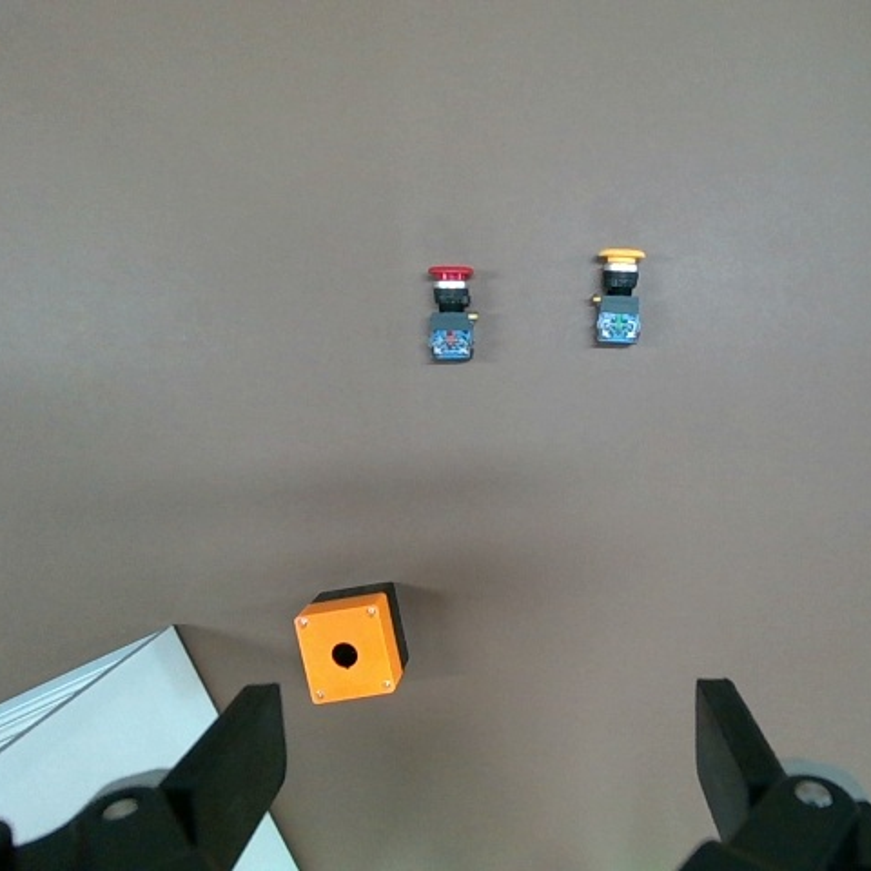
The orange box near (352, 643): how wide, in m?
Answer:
0.086 m
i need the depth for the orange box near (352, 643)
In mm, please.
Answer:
585 mm
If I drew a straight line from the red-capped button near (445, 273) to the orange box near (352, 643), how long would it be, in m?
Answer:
0.318 m
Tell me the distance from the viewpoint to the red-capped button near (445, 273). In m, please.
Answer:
0.581 m
